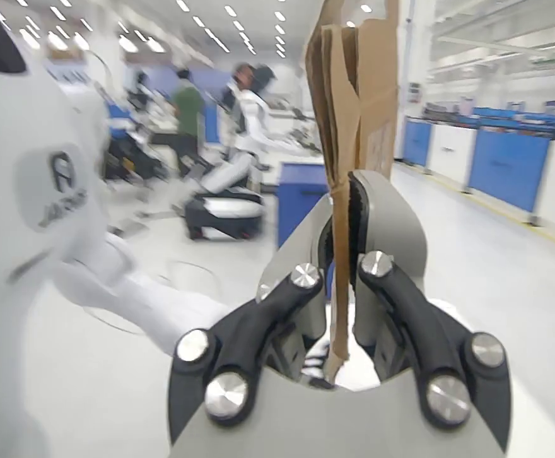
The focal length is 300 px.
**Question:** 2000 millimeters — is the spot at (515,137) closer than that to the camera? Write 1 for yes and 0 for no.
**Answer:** 0

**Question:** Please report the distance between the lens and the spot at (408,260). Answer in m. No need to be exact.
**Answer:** roughly 0.09 meters

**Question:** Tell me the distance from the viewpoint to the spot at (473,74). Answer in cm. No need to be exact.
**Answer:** roughly 480 centimeters

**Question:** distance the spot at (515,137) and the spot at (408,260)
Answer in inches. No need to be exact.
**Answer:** roughly 182 inches

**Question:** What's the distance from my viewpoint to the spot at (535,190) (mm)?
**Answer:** roughly 3151 millimeters

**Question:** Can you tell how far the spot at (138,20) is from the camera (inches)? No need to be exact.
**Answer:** roughly 225 inches

